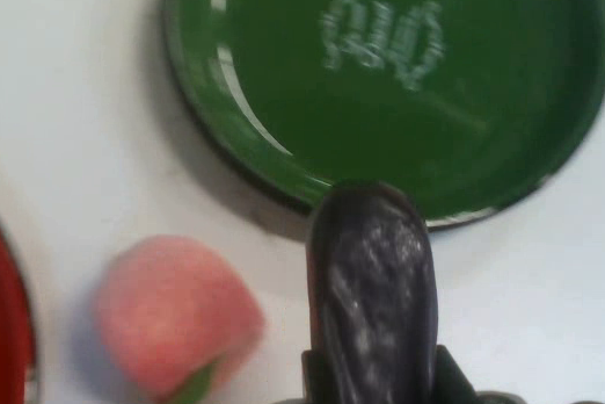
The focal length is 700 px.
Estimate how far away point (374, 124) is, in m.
0.34
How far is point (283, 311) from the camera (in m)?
0.33
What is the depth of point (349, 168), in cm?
33.7
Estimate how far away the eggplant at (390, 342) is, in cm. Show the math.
Physical size ≈ 3.0 cm
Edge pixels: (312, 348), (436, 340)
Size in the image = √((436 − 312)² + (348 − 340)²) = 124 px
Distance from the camera = focal length × physical size ÷ size in the image = 700 × 3.0 ÷ 124 = 16.9 cm
